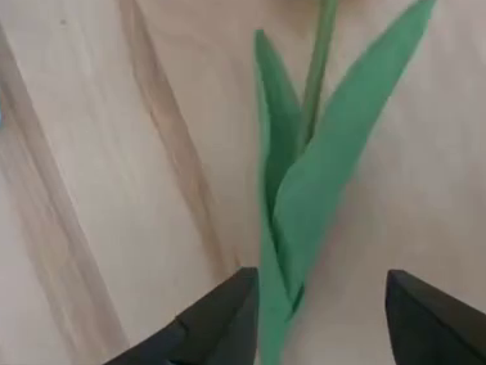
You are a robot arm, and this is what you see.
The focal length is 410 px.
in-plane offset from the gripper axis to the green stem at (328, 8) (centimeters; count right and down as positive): [0.3, -7.0]
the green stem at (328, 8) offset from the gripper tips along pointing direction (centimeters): 5.0
